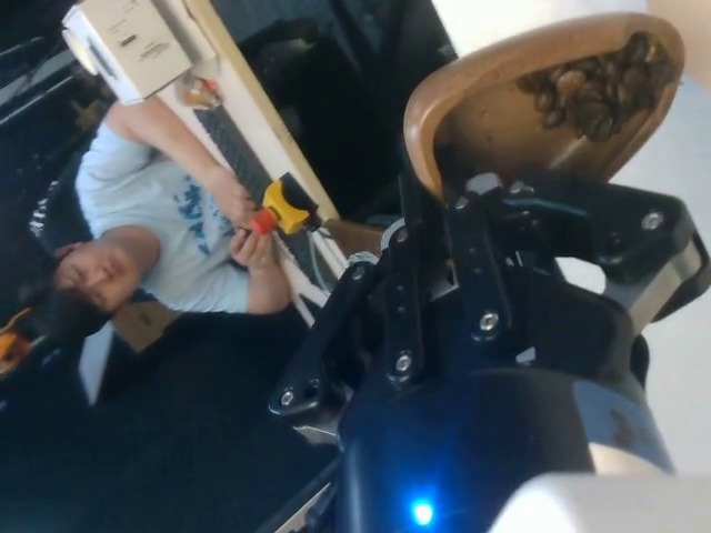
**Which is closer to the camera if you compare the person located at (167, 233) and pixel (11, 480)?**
the person located at (167, 233)

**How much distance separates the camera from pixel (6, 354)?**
approximately 2.55 m

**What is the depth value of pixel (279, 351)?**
approximately 2.64 m

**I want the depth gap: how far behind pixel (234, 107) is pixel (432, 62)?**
approximately 0.50 m

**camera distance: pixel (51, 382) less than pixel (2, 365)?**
no

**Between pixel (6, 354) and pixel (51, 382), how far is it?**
approximately 1.07 m

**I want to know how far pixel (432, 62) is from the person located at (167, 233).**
approximately 0.76 m

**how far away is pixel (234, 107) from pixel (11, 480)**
approximately 2.37 m

